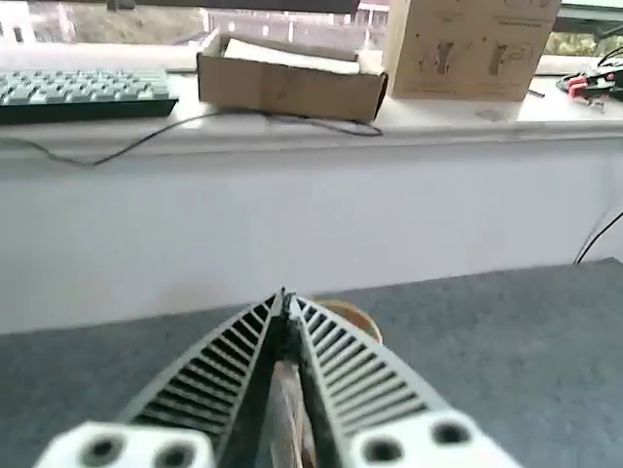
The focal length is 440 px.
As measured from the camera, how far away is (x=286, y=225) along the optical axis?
1.809 ft

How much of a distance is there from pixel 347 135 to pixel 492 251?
34.0cm

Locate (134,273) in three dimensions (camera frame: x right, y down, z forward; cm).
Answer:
(-21.2, 4.9, 53.3)

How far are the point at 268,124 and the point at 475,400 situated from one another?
38.6 centimetres

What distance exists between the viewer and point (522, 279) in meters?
0.696

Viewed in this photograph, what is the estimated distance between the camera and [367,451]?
0.241 feet

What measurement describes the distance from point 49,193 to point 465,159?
19.02 inches

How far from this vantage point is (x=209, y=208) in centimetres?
51.0

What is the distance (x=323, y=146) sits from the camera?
0.482 m

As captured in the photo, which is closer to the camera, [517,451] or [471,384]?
[517,451]

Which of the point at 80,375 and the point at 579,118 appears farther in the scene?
the point at 579,118

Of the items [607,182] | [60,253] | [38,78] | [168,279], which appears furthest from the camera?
[607,182]

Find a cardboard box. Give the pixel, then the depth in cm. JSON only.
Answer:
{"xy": [287, 82], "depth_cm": 44.2}

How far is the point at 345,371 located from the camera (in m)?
0.098

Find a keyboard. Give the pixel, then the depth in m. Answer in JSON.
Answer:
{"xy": [83, 93], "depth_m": 0.413}

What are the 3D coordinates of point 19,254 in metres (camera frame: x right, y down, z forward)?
(-0.318, 0.024, 0.483)

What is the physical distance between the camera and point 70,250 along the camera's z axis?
496mm

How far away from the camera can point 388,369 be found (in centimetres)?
9.6

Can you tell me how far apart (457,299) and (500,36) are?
0.353 m
